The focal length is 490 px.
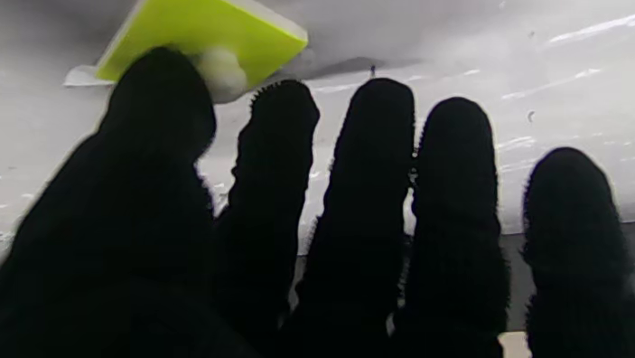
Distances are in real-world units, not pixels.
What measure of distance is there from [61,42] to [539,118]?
0.169 metres

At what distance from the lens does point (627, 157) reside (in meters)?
0.271

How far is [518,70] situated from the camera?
0.153m

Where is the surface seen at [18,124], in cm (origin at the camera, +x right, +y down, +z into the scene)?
(-9.1, -1.6, 14.1)

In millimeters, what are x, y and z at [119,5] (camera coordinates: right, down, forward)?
(-41, -36, 95)

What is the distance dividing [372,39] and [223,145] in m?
0.078

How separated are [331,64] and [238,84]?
0.086ft

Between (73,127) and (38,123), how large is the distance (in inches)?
0.40

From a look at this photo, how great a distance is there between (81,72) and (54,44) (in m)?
0.013

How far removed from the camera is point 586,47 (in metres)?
0.144

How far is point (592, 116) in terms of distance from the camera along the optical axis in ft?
0.659

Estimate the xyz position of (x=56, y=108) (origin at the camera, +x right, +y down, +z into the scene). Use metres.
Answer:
(-0.075, -0.020, 0.134)

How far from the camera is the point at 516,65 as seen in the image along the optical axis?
5.86 inches

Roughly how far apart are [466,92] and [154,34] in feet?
0.338

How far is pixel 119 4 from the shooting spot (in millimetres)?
95

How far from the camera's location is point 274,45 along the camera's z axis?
11.3 centimetres

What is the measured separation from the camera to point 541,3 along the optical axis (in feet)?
0.387

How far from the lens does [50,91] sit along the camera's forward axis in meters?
0.125
